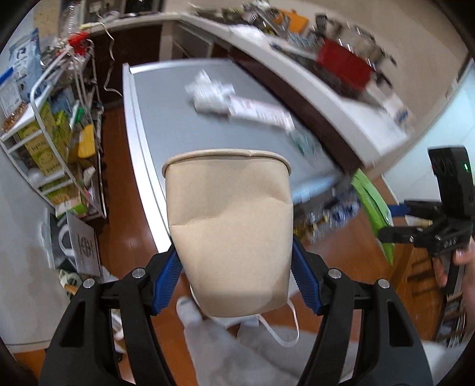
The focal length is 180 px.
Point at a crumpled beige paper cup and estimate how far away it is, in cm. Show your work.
Position in the image: (229, 226)
Opposite edges: (171, 238), (292, 227)
Apparent size = √((292 − 171)² + (238 − 227)²) = 121 px
Real size ≈ 6.3 cm
Depth = focal length × real size ÷ apparent size = 180 × 6.3 ÷ 121 = 9.4 cm
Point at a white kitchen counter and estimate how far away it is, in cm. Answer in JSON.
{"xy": [327, 98], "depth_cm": 30.2}
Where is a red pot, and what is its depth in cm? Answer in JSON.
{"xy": [344, 64], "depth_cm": 34.4}
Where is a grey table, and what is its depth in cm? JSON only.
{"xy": [166, 101], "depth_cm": 34.1}
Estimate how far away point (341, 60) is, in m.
0.342
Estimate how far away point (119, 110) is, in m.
1.216
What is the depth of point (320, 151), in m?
0.380
